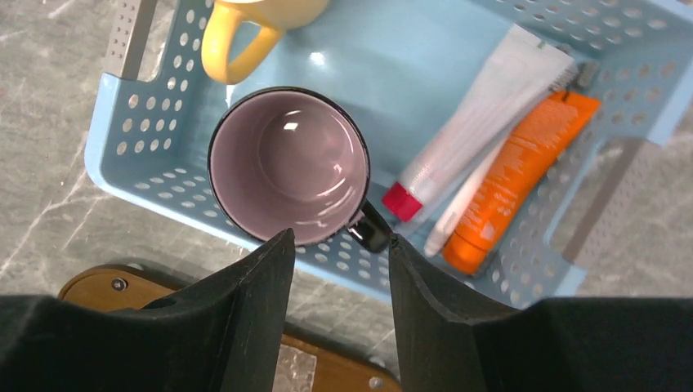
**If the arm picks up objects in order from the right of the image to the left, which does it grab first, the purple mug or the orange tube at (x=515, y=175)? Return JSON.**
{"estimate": "the orange tube"}

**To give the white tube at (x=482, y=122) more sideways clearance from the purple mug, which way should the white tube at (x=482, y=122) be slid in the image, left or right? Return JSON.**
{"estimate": "right"}

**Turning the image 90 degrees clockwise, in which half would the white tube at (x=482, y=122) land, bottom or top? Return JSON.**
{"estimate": "bottom"}

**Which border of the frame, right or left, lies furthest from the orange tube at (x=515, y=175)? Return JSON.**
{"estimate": "left"}

